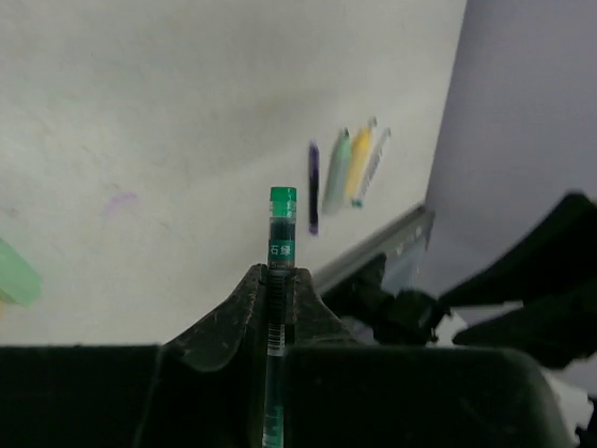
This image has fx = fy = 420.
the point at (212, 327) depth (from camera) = 3.6 inches
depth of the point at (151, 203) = 12.6 inches
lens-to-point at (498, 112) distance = 27.3 inches
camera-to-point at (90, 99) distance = 10.1 inches
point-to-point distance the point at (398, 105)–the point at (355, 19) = 6.7 inches
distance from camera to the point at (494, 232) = 30.6 inches
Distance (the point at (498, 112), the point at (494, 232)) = 8.6 inches
